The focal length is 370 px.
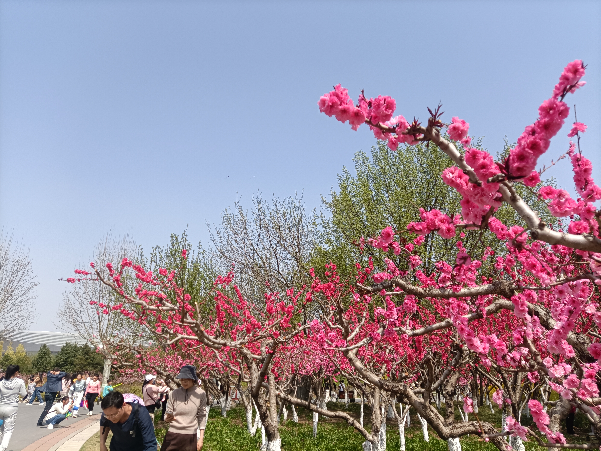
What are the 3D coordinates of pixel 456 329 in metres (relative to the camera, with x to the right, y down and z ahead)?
(1.69, 1.13, 4.06)

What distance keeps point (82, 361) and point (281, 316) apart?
35097 millimetres

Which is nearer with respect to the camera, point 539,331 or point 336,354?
point 539,331

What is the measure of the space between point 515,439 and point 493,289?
802cm

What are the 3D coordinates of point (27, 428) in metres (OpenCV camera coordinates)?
(-8.04, 5.96, 11.03)

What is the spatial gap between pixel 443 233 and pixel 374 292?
41.5 inches

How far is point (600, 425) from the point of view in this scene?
3.41 metres

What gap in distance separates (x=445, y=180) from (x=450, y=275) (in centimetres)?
165

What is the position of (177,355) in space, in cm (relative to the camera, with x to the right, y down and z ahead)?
(-472, 502, 1444)

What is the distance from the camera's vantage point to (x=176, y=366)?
1463 centimetres

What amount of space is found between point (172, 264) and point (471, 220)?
56.8ft

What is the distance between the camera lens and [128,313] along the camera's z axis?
750 centimetres

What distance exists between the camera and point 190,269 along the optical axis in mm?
18161

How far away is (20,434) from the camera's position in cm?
990

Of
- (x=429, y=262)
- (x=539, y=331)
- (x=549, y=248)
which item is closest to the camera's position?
(x=539, y=331)

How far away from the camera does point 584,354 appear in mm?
4277

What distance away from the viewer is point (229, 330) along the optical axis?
12587mm

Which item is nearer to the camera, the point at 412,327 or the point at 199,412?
the point at 199,412

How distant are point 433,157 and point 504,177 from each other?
1435cm

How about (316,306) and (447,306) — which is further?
(316,306)

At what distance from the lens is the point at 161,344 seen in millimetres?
14231

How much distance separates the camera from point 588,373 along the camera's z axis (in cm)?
375

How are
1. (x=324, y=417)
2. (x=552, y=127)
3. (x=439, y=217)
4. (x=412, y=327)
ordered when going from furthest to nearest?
(x=324, y=417) → (x=412, y=327) → (x=439, y=217) → (x=552, y=127)
